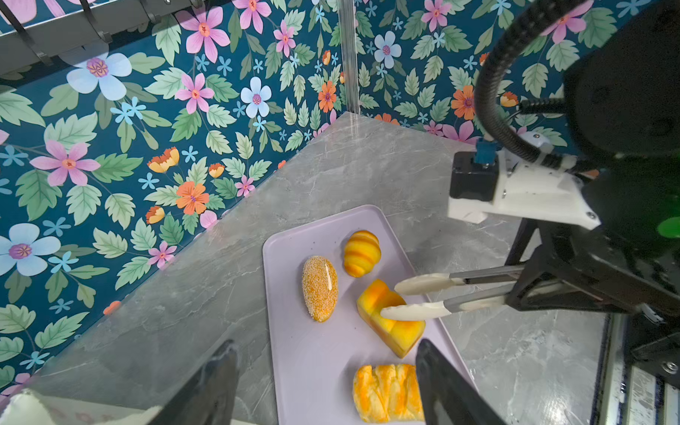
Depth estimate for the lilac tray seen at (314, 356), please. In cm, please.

39.3 cm

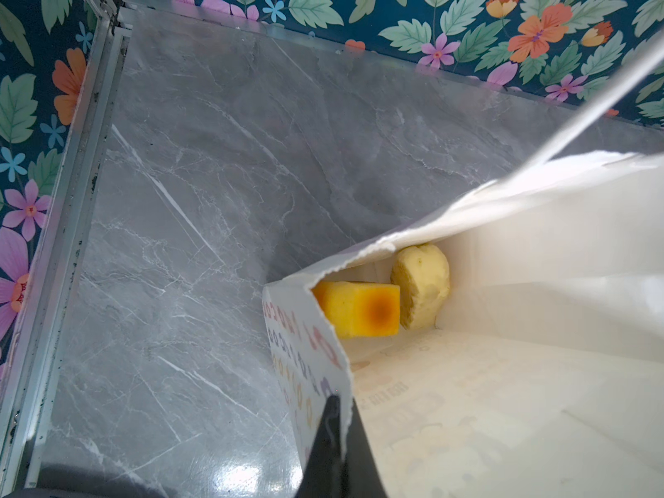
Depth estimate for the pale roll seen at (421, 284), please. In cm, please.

28.7 cm

